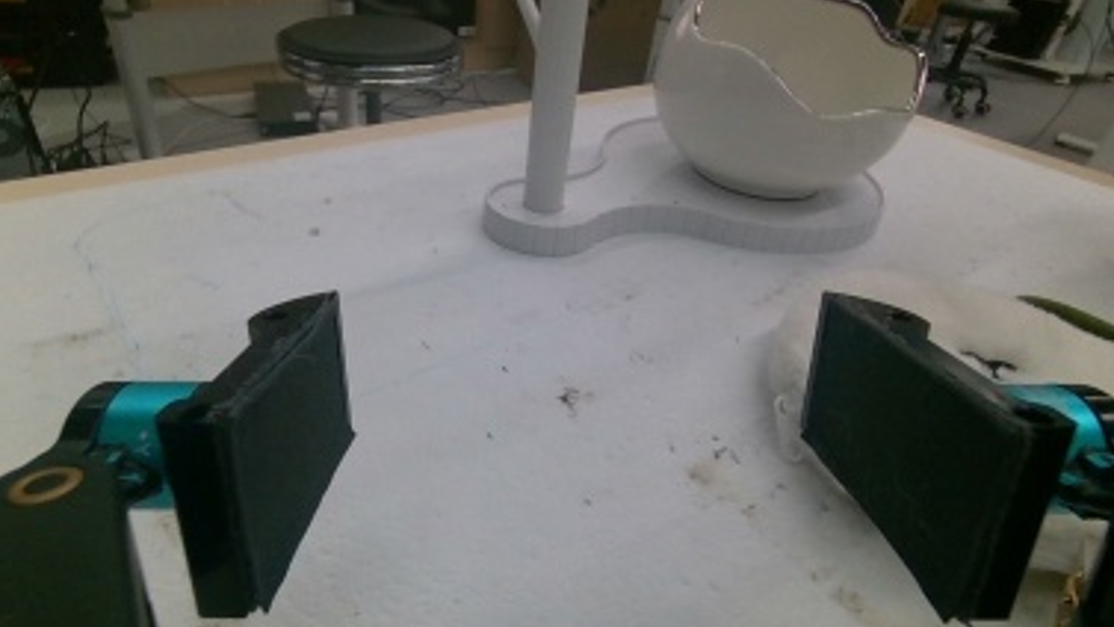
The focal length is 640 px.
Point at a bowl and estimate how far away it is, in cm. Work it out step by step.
Location: (787, 125)
Opposite edges: (672, 28), (889, 149)
Size in pixels = √((889 - 672)² + (149 - 28)²) = 248 px
Actual size ≈ 12.6 cm
Distance from the camera = focal length × actual size / size in pixels = 640 × 12.6 / 248 = 32.5 cm
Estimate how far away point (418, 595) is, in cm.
16.2
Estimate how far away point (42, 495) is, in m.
0.06
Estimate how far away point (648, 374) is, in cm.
24.2
